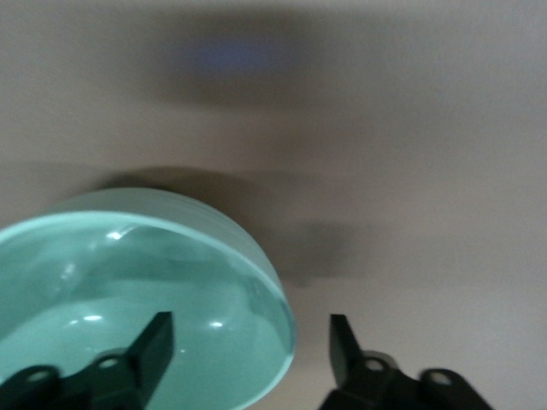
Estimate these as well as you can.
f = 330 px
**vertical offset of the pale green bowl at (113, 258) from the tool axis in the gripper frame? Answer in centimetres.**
up: 3.3 cm

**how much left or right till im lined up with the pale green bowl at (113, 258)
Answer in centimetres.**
left: 7.1 cm

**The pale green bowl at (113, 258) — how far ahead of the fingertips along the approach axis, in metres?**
approx. 0.007 m

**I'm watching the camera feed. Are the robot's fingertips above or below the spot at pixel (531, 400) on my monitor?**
above

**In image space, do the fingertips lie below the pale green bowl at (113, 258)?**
yes

